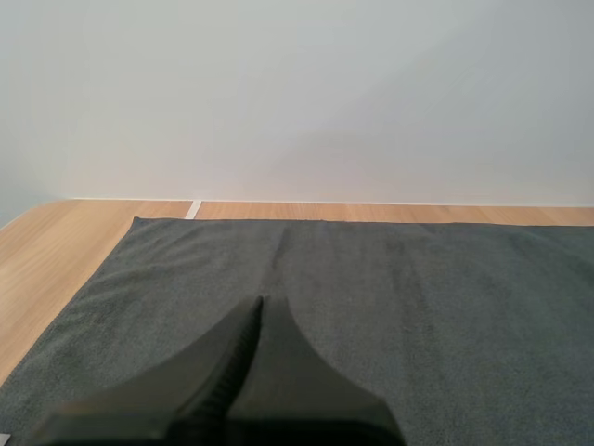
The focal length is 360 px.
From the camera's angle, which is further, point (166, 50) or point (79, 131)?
point (79, 131)

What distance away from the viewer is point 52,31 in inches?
15.36

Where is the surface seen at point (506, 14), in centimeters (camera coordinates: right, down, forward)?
(21.4, -21.7, 37.7)

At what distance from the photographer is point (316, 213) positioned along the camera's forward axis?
1.539 feet

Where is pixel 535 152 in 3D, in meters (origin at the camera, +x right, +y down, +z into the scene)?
(0.296, -0.086, 0.455)

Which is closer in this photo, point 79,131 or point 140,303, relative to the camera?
point 140,303

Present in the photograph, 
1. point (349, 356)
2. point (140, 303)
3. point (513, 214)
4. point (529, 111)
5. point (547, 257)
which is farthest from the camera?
point (513, 214)

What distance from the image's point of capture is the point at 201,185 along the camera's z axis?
485mm

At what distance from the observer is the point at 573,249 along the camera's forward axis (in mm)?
402

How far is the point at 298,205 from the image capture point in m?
0.486

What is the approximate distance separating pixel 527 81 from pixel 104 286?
50.3 centimetres

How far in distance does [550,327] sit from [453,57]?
292mm

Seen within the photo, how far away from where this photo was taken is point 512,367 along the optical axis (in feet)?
0.866

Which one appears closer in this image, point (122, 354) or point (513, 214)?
point (122, 354)

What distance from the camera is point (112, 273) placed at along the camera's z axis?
0.354 metres

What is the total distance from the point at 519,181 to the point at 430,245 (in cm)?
18.3

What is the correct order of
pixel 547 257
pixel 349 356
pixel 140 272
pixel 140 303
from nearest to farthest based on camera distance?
pixel 349 356, pixel 140 303, pixel 140 272, pixel 547 257

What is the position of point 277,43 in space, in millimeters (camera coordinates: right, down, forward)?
(-29, -195, 394)

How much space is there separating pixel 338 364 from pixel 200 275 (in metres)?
0.162

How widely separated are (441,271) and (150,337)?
0.272 meters

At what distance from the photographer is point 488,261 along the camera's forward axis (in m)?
0.382

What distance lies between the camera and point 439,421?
226 millimetres

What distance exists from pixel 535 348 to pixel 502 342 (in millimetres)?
25
